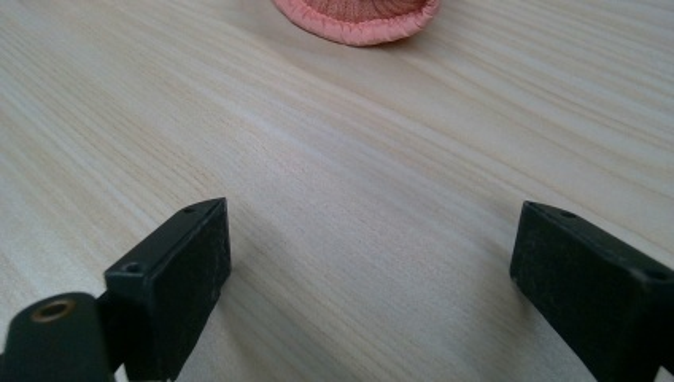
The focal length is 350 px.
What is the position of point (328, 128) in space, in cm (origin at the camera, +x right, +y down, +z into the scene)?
(-0.3, -2.3, 12.8)

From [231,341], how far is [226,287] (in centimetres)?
1.5

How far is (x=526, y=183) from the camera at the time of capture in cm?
11.7

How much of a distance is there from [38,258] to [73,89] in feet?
0.231

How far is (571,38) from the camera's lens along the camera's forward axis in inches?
6.00

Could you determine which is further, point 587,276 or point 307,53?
point 307,53

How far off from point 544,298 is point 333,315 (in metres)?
0.053

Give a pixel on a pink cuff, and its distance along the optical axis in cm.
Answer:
(356,19), 14.5 cm

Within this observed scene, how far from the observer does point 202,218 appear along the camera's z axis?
0.074 meters

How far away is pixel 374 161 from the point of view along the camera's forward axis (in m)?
0.121

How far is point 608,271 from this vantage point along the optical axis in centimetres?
6.3

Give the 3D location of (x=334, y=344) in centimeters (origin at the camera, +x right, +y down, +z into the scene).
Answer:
(0.0, 4.1, 9.3)

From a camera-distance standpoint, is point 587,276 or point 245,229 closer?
point 587,276

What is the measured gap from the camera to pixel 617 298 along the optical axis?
6.1 cm

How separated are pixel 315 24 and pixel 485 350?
0.451 feet

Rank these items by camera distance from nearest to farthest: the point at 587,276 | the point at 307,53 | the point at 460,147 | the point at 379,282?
the point at 587,276, the point at 379,282, the point at 460,147, the point at 307,53

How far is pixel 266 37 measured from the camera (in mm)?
152

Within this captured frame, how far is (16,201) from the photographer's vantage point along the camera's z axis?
11.3cm
